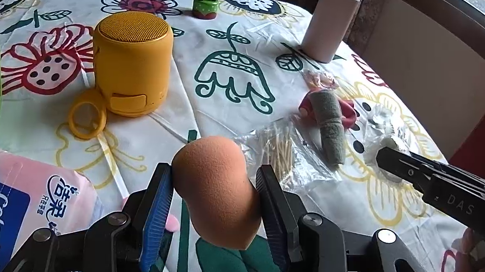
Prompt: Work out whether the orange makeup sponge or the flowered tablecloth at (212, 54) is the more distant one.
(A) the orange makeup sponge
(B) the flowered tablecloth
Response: (B) the flowered tablecloth

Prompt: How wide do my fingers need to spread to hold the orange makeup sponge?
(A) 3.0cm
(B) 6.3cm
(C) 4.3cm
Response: (A) 3.0cm

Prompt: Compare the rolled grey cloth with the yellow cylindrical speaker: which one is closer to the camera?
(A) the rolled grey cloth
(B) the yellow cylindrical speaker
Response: (B) the yellow cylindrical speaker

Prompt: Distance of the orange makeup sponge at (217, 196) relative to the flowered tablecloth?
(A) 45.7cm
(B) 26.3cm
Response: (B) 26.3cm

